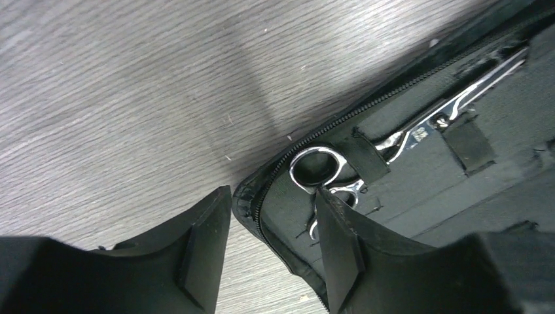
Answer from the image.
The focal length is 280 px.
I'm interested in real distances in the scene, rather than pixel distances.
Can you measure the point at x=373, y=183 to the point at x=474, y=15? Reply in plain English.
Going straight from the point at x=373, y=183 to the point at x=474, y=15 covers 9.2 cm.
Is the separation between the point at x=398, y=237 and the camera under 12 cm?
Yes.
How far back from the lens is the point at x=474, y=15? Reply in plain English.
Looking through the camera, the point at x=474, y=15 is about 12.4 cm away.
